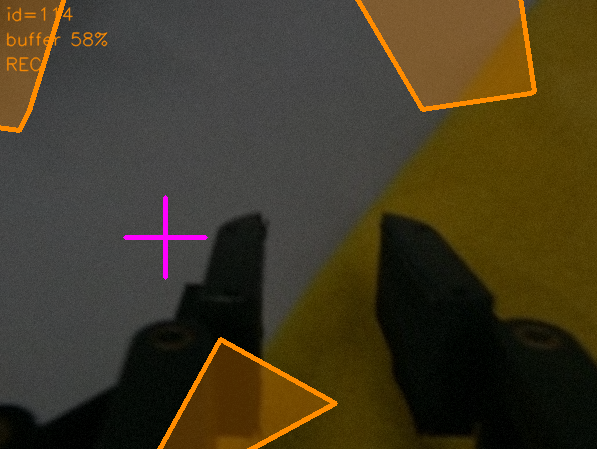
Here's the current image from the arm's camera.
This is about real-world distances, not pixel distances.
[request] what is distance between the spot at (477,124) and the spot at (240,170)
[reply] about 7.5 centimetres
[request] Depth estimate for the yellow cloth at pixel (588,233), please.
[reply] about 12.9 centimetres
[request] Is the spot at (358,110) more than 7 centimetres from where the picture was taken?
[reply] yes
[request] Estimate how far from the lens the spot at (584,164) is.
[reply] about 13.7 centimetres
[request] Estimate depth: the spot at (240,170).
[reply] about 16.8 centimetres
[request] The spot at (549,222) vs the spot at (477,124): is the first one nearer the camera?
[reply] yes
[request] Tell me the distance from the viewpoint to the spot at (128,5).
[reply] about 21.9 centimetres
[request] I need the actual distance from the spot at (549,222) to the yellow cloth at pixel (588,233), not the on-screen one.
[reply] about 0.9 centimetres
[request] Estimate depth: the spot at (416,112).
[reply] about 17.0 centimetres
